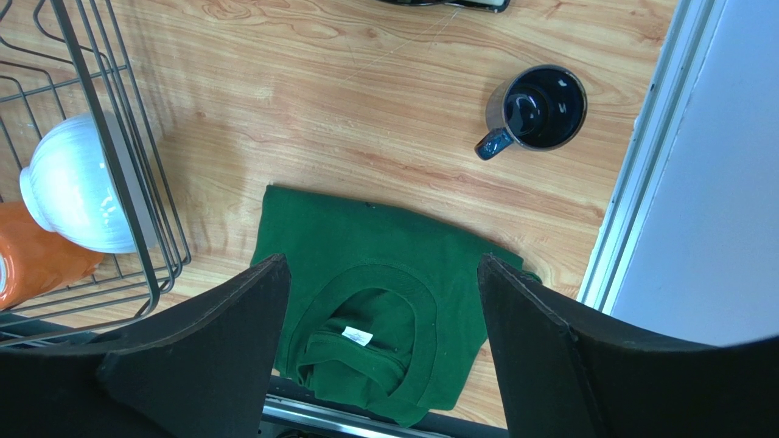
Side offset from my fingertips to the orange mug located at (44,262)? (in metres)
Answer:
left: 0.282
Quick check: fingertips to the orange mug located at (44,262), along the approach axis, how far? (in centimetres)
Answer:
9.4
